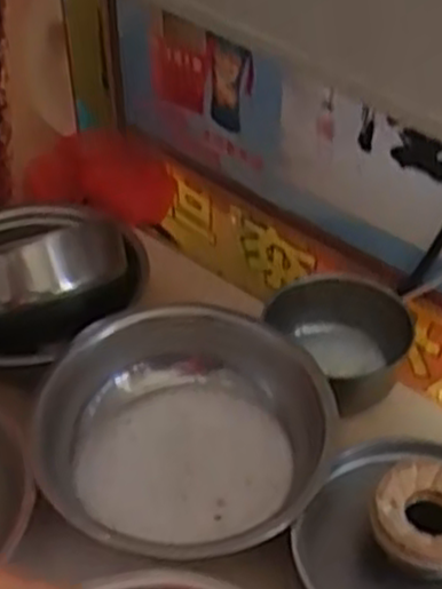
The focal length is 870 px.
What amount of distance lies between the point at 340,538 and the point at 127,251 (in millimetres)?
435

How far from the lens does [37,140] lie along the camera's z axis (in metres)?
1.25

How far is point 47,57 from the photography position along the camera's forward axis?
1.20 metres

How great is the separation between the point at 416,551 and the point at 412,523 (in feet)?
0.18

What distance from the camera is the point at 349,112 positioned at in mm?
1019

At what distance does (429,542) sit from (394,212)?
0.43m

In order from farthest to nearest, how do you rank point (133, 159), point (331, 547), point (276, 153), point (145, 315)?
point (133, 159) → point (276, 153) → point (145, 315) → point (331, 547)

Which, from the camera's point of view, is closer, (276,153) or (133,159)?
(276,153)

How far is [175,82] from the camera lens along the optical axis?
49.57 inches

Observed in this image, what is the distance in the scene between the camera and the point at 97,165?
127.6 centimetres

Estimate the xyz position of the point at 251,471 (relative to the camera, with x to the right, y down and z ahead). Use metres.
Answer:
(0.034, 0.201, 0.978)

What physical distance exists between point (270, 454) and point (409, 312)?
251 mm

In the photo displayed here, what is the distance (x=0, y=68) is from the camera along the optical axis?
3.802 ft

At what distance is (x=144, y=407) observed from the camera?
1009mm

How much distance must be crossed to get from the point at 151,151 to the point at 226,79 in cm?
18.3

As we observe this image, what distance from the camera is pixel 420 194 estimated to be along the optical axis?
1.02m

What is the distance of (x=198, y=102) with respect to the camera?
1.25 meters

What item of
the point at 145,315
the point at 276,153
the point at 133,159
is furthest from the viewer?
the point at 133,159

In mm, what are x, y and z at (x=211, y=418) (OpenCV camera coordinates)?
(-12, 145, 1010)

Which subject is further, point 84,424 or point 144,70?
point 144,70

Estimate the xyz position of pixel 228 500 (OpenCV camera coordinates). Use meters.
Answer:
(0.008, 0.225, 0.939)

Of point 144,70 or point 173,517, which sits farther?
point 144,70

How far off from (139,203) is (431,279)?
1.585ft
